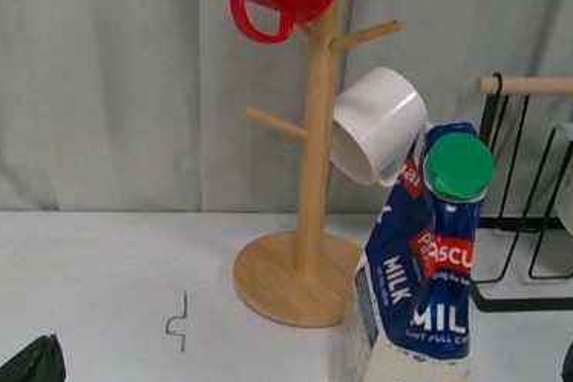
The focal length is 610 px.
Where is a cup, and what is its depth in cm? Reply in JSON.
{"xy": [380, 112], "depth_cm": 46.0}
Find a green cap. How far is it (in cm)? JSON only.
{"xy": [458, 166], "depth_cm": 28.1}
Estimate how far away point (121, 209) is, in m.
0.63
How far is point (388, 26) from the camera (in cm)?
37.0
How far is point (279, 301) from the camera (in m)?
0.49
